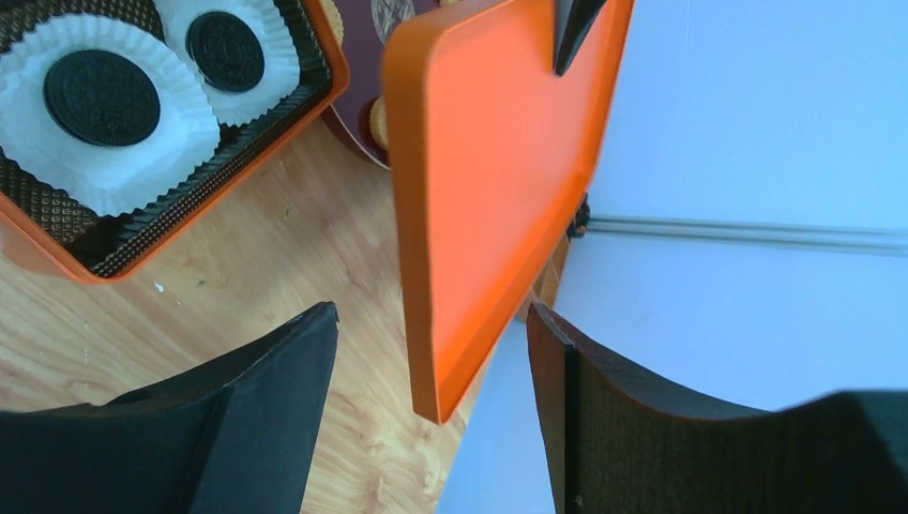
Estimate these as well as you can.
### Of two statements, 'the round black cookie at (101, 99) is left of the centre' and 'the round black cookie at (101, 99) is right of the centre', which is true, the second or the first?
the first

### If you had to point to where the round black cookie at (101, 99) isn't, would you point left or right of centre?
right

